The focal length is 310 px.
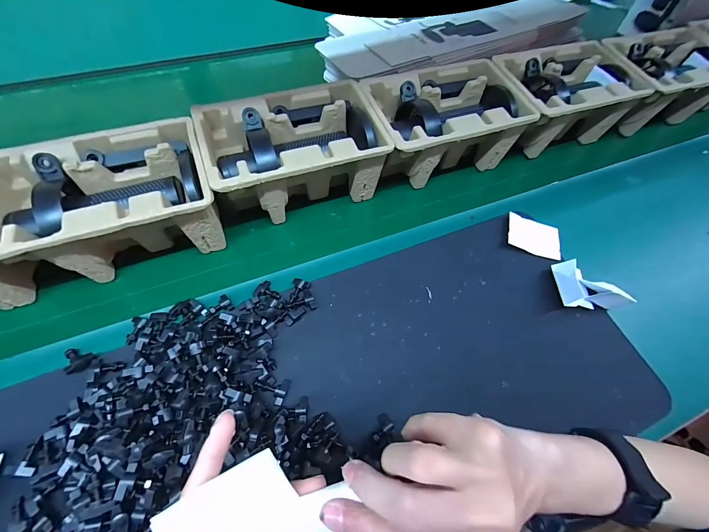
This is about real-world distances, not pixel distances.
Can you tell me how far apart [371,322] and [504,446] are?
226mm

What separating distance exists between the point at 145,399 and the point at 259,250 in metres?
0.218

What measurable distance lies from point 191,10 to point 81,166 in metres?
0.817

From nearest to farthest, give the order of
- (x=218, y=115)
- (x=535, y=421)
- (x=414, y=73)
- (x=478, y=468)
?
(x=478, y=468), (x=535, y=421), (x=218, y=115), (x=414, y=73)

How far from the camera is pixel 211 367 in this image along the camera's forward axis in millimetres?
320

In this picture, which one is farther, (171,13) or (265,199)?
(171,13)

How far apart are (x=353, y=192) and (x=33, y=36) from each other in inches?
32.67

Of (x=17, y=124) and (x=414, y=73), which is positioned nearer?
(x=414, y=73)

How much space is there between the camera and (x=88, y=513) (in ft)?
0.849

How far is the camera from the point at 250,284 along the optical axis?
1.313 ft

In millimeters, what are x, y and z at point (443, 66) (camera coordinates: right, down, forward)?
(137, -307, 485)

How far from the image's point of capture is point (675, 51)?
572 mm

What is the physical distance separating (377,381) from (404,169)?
319 millimetres

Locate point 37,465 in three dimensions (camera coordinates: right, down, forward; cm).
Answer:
(-29.6, 18.6, 29.4)

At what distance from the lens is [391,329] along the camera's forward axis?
0.385m

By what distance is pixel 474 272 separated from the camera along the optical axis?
0.430m

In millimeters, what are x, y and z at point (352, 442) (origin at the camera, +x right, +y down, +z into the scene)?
(-2, 183, 326)

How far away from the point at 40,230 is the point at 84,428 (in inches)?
8.08

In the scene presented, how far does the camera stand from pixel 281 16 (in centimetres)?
98.5

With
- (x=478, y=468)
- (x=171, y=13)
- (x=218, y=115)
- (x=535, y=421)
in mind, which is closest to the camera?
(x=478, y=468)

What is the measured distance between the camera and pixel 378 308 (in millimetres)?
394

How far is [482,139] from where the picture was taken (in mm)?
498

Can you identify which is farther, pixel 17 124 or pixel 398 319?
pixel 17 124
